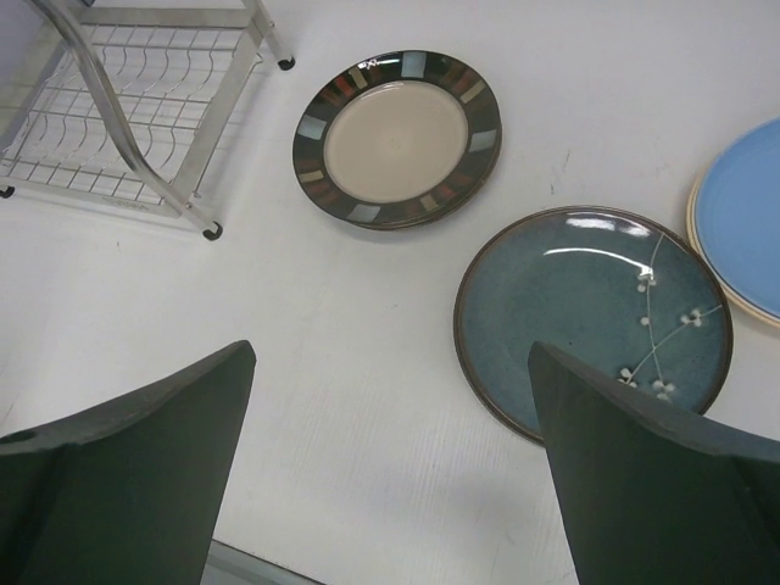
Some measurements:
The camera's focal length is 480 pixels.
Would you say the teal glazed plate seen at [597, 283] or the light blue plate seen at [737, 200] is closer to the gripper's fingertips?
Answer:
the teal glazed plate
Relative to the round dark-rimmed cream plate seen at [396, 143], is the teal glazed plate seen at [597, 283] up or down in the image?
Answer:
down
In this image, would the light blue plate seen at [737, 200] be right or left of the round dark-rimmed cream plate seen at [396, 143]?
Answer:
right
